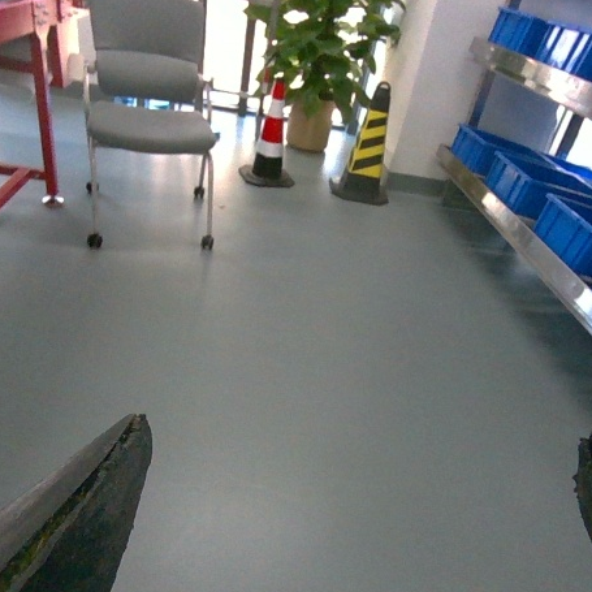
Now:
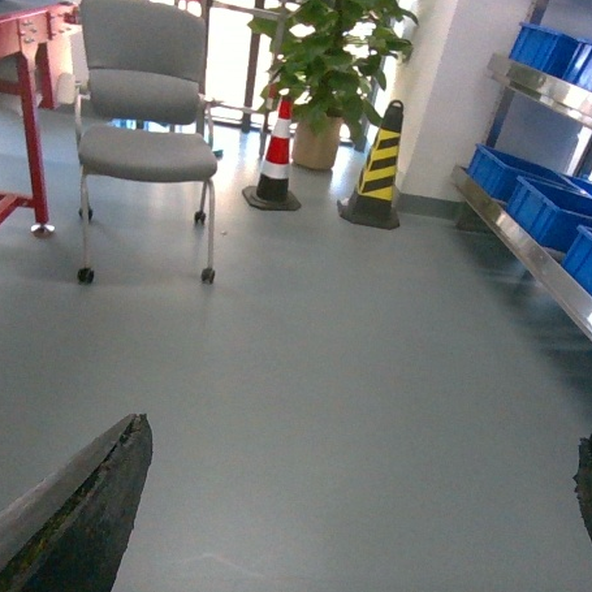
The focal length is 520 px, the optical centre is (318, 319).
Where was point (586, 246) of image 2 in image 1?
[553, 212]
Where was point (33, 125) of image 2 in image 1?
[45, 100]
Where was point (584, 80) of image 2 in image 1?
[553, 58]
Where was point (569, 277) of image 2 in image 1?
[539, 241]
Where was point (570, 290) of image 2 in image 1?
[541, 253]
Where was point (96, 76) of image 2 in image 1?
[103, 56]
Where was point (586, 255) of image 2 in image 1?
[553, 220]
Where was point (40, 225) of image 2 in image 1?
[51, 197]
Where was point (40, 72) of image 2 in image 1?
[51, 52]
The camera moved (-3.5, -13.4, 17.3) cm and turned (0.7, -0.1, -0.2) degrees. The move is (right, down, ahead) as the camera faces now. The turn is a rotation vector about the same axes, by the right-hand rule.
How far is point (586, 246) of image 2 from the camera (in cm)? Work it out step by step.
In image 1: (553, 212)
Lens distortion: small
Without the rotation = (553, 212) rotated by (-0.7, 0.1, 0.2) degrees = (554, 219)
Parallax in x = 554 - 586 = -32 px
Pixels from centre = 554 - 318 = 236 px
Depth = (focal length × move right - pixels from centre × move ahead) / parallax = (520 × (-3.5) - 236 × 17.3) / (-32) = (-1820 - 4082.8) / (-32) = -5902.8 / (-32) = 184.5 cm
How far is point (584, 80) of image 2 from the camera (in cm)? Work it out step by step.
In image 1: (553, 58)
Lens distortion: small
Without the rotation = (553, 58) rotated by (-0.7, 0.1, 0.2) degrees = (554, 67)
Parallax in x = 554 - 584 = -30 px
Pixels from centre = 554 - 318 = 236 px
Depth = (focal length × move right - pixels from centre × move ahead) / parallax = (520 × (-3.5) - 236 × 17.3) / (-30) = (-1820 - 4082.8) / (-30) = -5902.8 / (-30) = 196.8 cm
